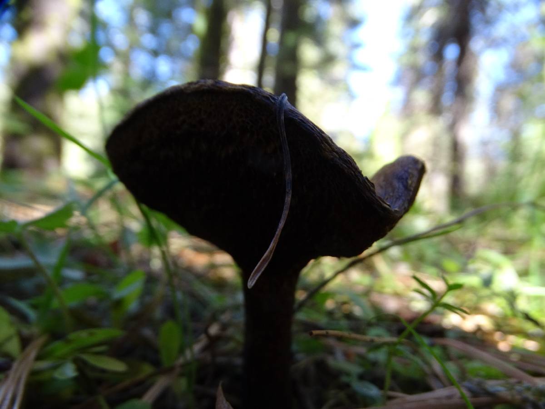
I'd like the distance from the camera to the fallen twig at (408, 239). Use centimeters. Tell me briefly.
13.6 centimetres.
The curved grass blade over cap at (287, 193) — how long is it? Use centimeters. Tell me briefly.
Probably 3.6 centimetres.
depth of the curved grass blade over cap at (287, 193)
Use centimeters. Tell me briefly.
8.6 centimetres.
